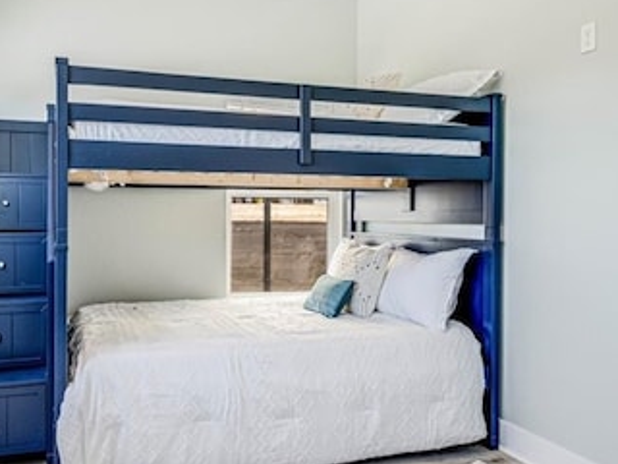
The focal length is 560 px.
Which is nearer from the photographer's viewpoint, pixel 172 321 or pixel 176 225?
pixel 172 321

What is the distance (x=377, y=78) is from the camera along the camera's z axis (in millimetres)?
3664

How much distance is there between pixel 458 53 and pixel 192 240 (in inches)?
77.6

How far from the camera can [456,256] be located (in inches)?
112

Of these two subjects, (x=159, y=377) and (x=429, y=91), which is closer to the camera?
(x=159, y=377)

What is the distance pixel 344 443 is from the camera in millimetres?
2471

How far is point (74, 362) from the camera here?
2252mm

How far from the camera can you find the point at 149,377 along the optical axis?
7.13 ft

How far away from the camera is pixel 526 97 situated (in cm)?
275

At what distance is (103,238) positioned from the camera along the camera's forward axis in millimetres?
3493

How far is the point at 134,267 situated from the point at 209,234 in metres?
0.55

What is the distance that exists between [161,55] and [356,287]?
6.41 ft

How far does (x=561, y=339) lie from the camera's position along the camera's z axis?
8.44 ft

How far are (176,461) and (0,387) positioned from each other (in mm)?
826

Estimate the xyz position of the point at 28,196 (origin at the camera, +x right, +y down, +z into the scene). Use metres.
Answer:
(-1.40, -0.18, 2.64)

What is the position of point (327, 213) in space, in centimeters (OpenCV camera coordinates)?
(11, -14, 423)

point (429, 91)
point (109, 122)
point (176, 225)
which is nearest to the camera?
point (109, 122)

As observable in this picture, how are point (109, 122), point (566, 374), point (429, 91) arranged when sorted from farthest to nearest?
1. point (429, 91)
2. point (566, 374)
3. point (109, 122)

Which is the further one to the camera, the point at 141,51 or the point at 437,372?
the point at 141,51

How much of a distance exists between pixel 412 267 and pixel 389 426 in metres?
0.82

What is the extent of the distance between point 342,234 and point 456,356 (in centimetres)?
160

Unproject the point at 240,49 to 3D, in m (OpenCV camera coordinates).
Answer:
(-0.49, -1.26, 3.84)

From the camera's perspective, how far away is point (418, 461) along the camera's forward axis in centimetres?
265
